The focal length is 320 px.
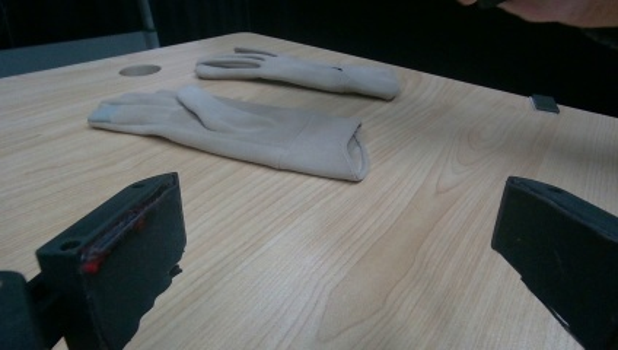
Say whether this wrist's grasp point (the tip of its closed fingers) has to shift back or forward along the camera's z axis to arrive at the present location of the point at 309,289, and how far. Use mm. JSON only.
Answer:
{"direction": "forward", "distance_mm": 37}

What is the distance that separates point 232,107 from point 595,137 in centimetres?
32.6

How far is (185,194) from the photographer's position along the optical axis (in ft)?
0.672

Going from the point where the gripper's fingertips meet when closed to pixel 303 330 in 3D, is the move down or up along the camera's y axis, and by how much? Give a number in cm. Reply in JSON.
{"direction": "down", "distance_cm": 5.8}

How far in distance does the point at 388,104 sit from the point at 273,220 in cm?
20.8

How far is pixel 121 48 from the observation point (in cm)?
124.8

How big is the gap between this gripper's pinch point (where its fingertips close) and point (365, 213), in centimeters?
8.7

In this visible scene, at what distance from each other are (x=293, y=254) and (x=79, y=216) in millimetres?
130

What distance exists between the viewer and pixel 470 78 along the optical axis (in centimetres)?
44.9

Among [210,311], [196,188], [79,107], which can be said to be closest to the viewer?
[210,311]

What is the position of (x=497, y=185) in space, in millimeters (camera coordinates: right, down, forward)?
(133, 7, 222)

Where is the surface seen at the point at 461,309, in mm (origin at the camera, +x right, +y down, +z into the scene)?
(69, 61, 143)

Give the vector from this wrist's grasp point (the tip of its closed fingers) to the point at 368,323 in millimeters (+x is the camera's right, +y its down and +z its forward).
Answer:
(16, 57, 24)

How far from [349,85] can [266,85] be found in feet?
0.318

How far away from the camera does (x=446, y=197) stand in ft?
0.688

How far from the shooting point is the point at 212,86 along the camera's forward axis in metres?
0.364

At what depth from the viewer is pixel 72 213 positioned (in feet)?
0.615

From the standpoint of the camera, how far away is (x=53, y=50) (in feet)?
3.616

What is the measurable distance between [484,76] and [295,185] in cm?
36.4

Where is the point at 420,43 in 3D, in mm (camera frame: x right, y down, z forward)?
(173, -206, 490)

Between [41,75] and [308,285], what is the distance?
0.439 m

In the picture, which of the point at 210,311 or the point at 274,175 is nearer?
the point at 210,311

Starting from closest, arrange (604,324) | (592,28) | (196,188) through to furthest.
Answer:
(604,324) < (196,188) < (592,28)

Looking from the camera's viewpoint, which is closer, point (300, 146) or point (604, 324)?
point (604, 324)

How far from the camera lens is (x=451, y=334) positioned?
13.4cm

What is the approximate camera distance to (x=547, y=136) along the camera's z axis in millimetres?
282
